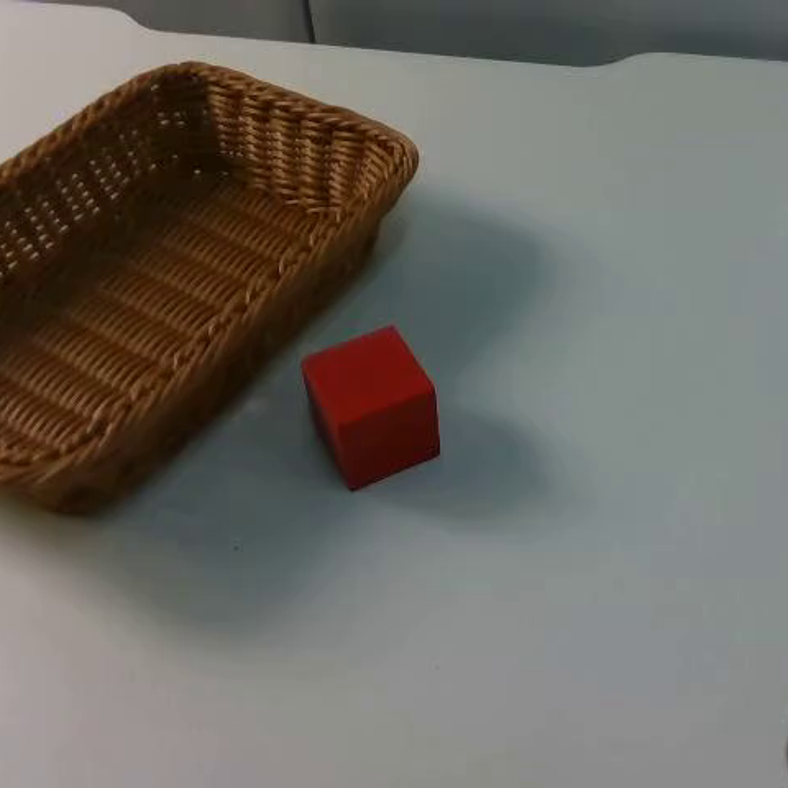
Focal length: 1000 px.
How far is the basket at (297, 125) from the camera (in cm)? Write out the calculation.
True size ≈ 18.6 cm
Edges: (26, 147), (255, 375)
Size in pixels = √((255 − 26)² + (375 − 147)²) = 323 px
Depth = focal length × true size ÷ size in pixels = 1000 × 18.6 ÷ 323 = 57.6 cm
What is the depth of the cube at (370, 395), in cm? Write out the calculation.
True size ≈ 6.9 cm
Edges: (349, 341), (401, 472)
Size in pixels = √((401 − 349)² + (472 − 341)²) = 141 px
Depth = focal length × true size ÷ size in pixels = 1000 × 6.9 ÷ 141 = 48.9 cm
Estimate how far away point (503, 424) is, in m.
0.520
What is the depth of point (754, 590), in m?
0.454
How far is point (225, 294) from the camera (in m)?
0.578
